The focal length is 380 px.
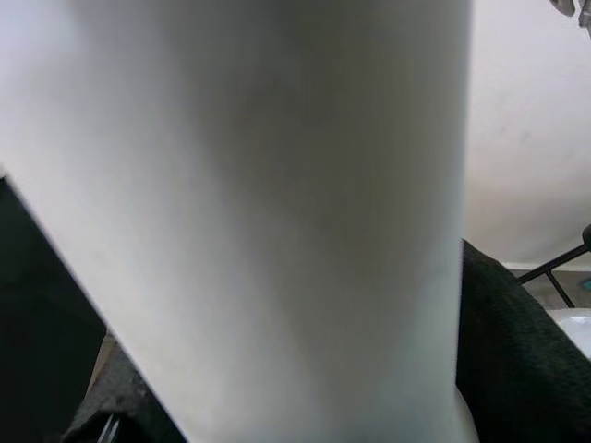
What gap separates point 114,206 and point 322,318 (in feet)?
0.12

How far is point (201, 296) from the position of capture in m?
0.06

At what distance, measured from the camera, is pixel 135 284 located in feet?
0.20

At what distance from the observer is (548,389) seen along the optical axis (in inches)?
2.16

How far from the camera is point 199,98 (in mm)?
48

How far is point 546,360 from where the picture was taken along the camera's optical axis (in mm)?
56

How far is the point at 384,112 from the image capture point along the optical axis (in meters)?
0.05

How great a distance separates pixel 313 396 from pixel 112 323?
38 mm

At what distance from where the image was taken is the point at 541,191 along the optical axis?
31.66 inches

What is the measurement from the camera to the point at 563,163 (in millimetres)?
775

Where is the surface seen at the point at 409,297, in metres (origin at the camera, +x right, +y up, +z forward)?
(0.018, -0.013, 0.063)

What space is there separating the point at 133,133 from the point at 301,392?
0.157 ft

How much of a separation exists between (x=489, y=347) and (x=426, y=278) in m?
0.02

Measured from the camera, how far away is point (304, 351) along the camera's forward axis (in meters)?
0.06

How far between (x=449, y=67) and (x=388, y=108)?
18mm

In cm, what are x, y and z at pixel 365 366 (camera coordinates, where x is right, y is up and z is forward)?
(1.1, -2.5, 6.3)

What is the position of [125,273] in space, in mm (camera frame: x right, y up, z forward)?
(-28, -8, 60)
